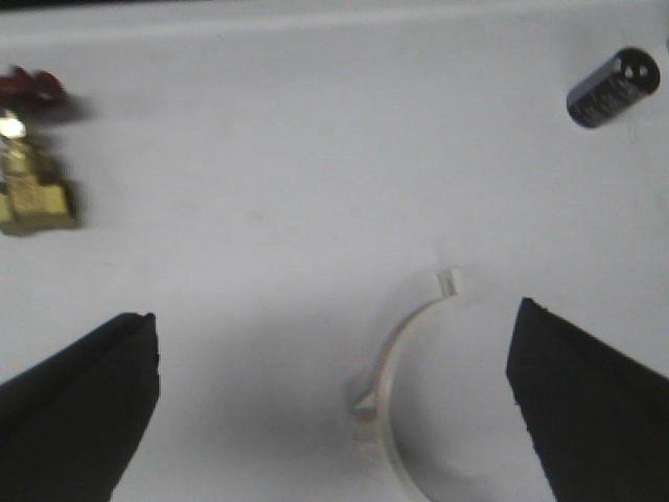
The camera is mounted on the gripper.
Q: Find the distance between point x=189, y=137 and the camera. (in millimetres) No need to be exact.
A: About 292 mm from the camera.
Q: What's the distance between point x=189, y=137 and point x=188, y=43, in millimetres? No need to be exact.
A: The distance is about 59 mm.
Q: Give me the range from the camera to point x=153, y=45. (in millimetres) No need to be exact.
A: Close to 300 mm.
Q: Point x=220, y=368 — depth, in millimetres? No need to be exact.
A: I'd say 267 mm.
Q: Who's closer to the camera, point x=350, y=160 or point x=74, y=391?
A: Point x=74, y=391 is closer.
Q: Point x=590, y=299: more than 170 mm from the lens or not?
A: Yes
